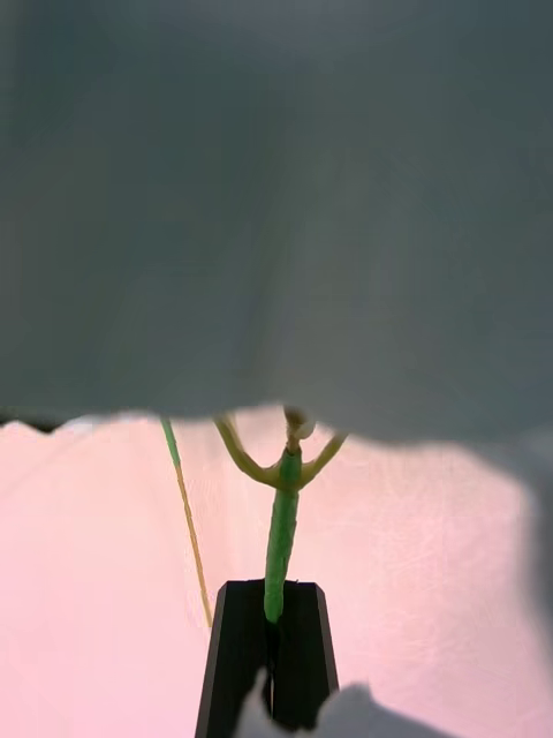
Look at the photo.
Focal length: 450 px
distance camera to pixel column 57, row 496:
27 centimeters
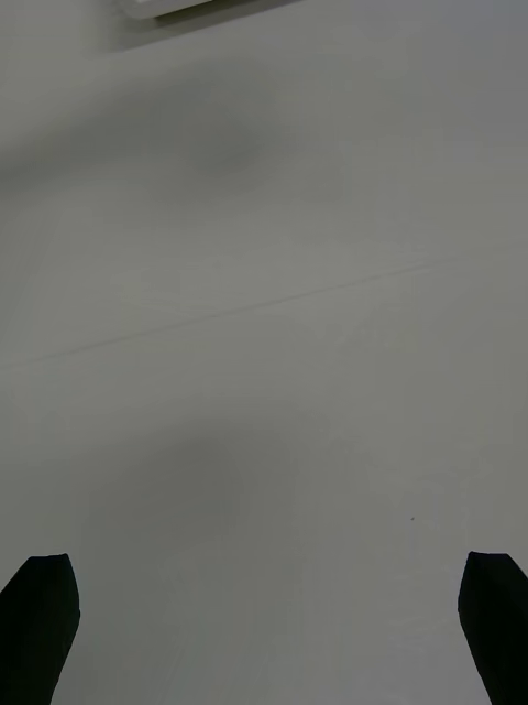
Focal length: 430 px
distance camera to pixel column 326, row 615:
30 centimeters
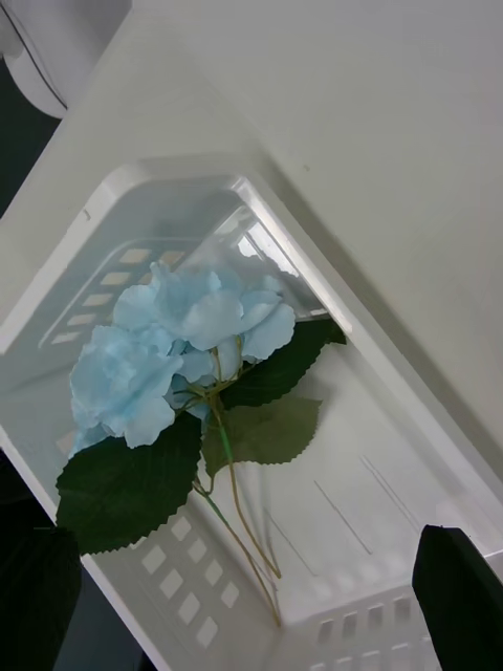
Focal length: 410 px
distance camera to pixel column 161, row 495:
24 centimeters
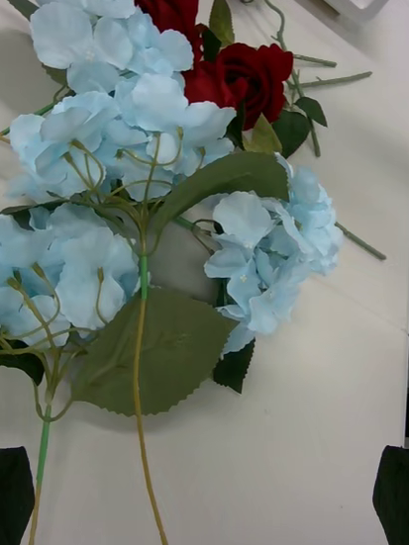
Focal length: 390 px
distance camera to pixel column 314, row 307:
39 centimeters
